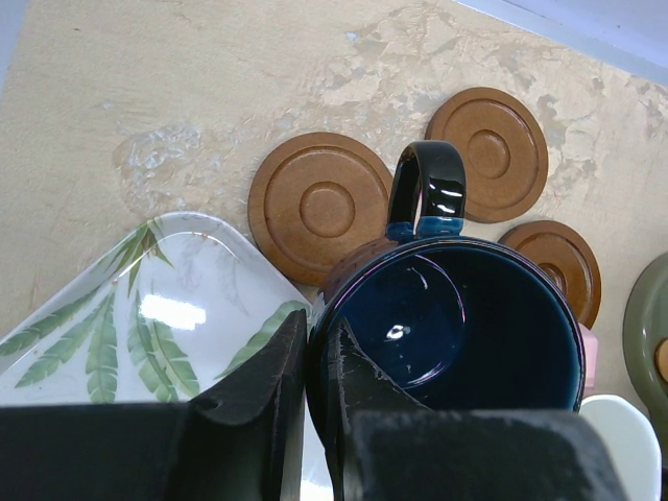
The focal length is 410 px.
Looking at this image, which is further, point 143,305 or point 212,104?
point 212,104

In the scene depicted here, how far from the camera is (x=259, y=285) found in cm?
27.3

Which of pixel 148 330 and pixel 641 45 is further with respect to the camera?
pixel 641 45

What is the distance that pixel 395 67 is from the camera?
31.8 cm

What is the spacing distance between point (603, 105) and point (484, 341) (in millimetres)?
329

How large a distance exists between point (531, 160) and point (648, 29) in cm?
19.3

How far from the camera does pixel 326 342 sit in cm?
11.7

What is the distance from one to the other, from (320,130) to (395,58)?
0.289ft

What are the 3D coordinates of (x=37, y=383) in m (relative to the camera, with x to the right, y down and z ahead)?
(-0.178, 0.076, 0.235)

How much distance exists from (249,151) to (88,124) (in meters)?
0.102

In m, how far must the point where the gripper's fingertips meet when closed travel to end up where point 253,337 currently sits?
0.135

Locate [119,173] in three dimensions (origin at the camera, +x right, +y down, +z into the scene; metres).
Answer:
(-0.142, -0.051, 0.260)

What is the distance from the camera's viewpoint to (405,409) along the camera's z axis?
6.9 cm

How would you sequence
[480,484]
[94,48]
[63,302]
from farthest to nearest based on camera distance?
[94,48], [63,302], [480,484]

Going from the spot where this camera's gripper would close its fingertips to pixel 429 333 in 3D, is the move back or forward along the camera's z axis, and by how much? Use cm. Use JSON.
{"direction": "forward", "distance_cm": 3.1}

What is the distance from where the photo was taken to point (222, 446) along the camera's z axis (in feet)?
0.183

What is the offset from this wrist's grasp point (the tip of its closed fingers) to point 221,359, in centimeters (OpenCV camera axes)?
(-6.9, 4.4, 11.5)

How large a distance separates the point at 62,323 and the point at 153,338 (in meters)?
0.052

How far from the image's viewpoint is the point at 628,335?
0.356m

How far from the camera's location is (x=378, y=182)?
29.7 cm

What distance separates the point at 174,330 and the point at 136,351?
0.083ft

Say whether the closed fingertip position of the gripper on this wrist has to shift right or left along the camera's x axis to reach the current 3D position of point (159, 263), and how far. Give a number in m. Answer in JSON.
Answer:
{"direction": "left", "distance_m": 0.107}

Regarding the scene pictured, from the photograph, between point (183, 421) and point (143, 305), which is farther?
point (143, 305)

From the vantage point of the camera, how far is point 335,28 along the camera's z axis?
1.007ft

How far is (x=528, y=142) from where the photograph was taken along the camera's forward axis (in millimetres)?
334

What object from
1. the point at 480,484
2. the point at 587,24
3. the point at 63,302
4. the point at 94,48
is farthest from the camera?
the point at 587,24

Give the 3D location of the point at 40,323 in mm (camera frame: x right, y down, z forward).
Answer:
(-173, 40, 231)
